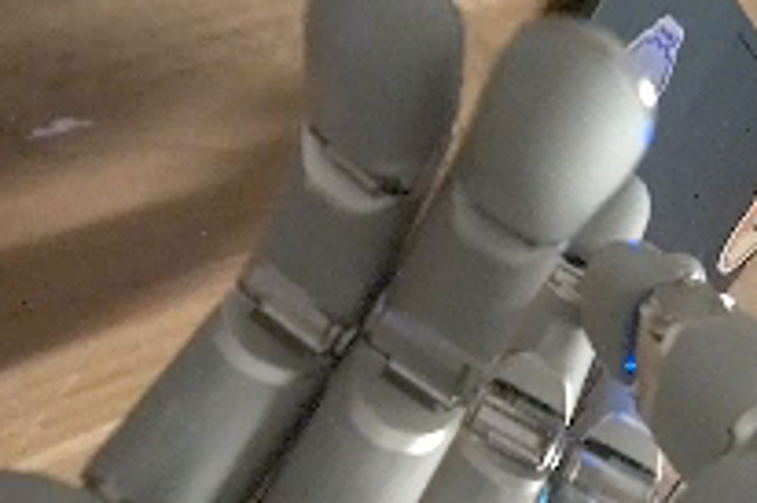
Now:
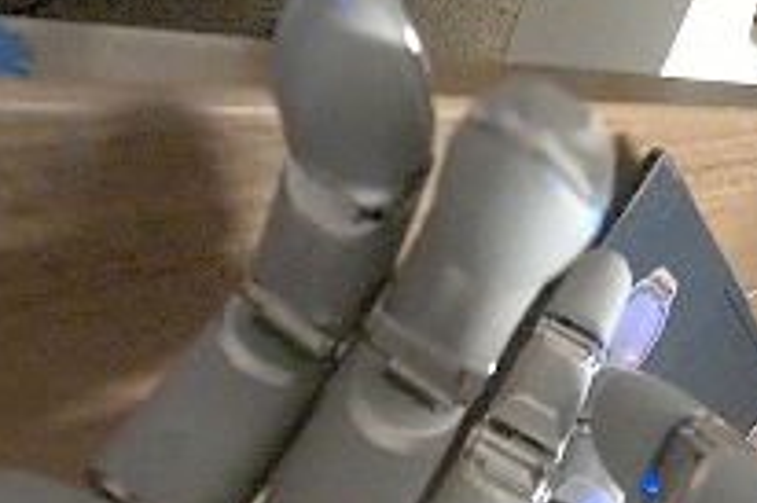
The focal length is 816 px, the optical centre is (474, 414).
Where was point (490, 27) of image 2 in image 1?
out of view
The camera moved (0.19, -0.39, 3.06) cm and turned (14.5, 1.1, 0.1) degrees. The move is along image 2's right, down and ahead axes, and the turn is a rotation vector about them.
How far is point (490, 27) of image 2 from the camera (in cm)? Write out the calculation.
In image 1: out of view, so can't triangulate
Estimated depth ≈ 114.7 cm
